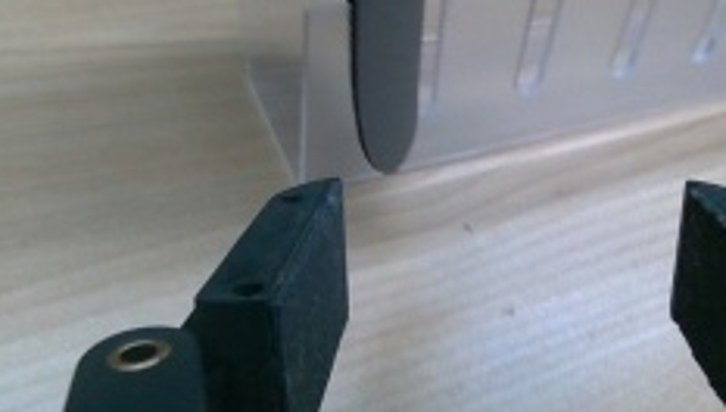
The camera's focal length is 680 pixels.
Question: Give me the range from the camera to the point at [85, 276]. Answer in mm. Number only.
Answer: 234

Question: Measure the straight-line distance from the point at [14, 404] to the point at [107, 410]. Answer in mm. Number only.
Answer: 161

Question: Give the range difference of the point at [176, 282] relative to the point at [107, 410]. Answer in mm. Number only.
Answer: 175

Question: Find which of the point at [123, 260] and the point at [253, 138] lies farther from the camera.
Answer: point at [253, 138]

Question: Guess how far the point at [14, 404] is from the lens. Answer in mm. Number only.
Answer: 204

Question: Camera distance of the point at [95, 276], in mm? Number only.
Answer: 235

